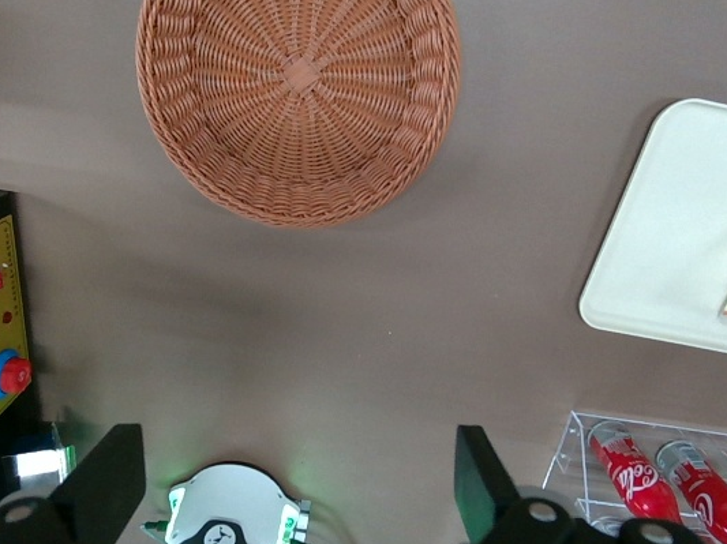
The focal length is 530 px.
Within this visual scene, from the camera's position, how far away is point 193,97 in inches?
20.49

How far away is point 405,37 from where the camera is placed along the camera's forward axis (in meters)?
0.501

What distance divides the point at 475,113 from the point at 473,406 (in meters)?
0.371

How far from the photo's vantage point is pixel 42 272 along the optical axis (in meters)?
0.619

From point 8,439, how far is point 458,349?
56.9cm

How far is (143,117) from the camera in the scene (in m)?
0.544

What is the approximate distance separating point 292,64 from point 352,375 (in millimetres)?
376

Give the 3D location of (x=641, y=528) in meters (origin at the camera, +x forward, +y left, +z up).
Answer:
(0.101, -0.052, -0.048)

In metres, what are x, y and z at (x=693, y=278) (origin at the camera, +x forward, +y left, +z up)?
(0.614, -0.376, -0.008)

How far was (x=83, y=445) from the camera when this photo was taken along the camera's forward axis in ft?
2.391

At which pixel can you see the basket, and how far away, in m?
(300, 72), 0.517 m

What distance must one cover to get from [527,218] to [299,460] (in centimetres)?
44.3

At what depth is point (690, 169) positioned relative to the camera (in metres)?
0.563

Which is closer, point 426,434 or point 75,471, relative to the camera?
point 75,471

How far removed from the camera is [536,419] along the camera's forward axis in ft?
2.300

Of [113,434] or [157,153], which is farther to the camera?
[157,153]

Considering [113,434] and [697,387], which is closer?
[113,434]

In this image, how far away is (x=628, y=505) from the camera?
0.612m
